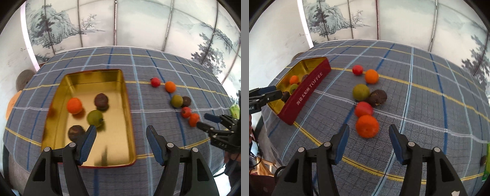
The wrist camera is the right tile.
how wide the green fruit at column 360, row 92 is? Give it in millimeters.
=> About 37 mm across.
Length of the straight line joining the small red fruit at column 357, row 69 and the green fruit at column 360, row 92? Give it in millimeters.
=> Around 94 mm.
